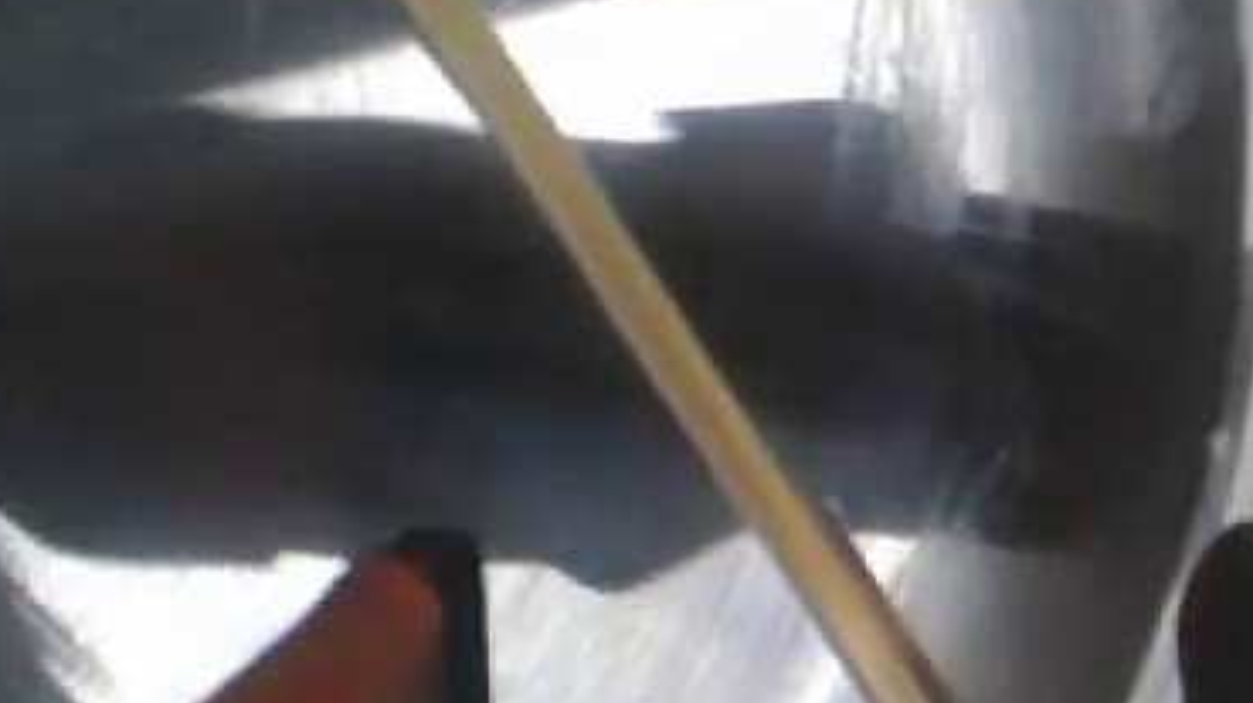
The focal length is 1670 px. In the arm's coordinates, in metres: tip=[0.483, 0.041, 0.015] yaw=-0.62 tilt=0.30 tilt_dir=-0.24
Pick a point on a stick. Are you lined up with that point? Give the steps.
Stick: at (521, 130)
Going straight down, the gripper lands at: (763, 478)
Error right in the image ≈ -0.020 m
Error up in the image ≈ 0.033 m
Image right, in the arm's axes = (cos(yaw), sin(yaw)) = (cos(-0.62), sin(-0.62)) = (0.814, -0.581)
Image up, in the arm's axes = (-sin(yaw), cos(yaw)) = (0.581, 0.814)
Move = error right × image right + error up × image up = -0.020 × (0.814, -0.581) + 0.033 × (0.581, 0.814) = (0.003, 0.038) m
New position = tip + move = (0.483, 0.041) + (0.003, 0.038) = (0.486, 0.079) m
Distance to move = √(0.003² + 0.038²) = 0.038 m
Lined up (within 0.02 m)? 0.038 ≥ 0.02, so no
